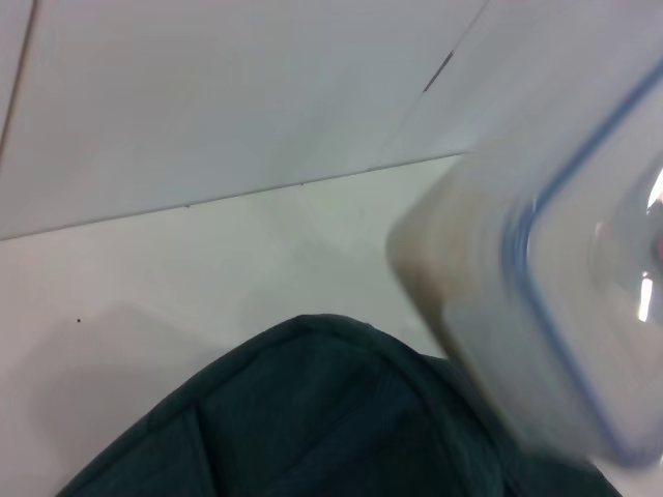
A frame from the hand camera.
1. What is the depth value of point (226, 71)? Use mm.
About 388 millimetres.
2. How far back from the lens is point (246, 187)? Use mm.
About 521 millimetres.
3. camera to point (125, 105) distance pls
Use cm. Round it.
About 36 centimetres.
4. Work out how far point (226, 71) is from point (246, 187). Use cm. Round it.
About 15 centimetres.
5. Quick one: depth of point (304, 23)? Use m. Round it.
About 0.40 metres.
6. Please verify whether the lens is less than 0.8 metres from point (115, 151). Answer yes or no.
Yes.
